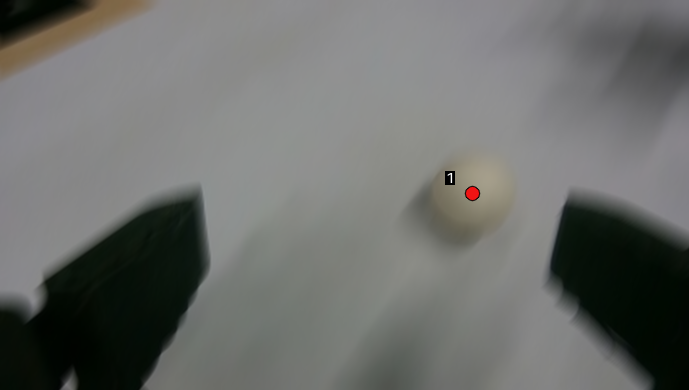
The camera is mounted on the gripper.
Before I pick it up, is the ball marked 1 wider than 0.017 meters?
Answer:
Yes.
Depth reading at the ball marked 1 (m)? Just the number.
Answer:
0.162
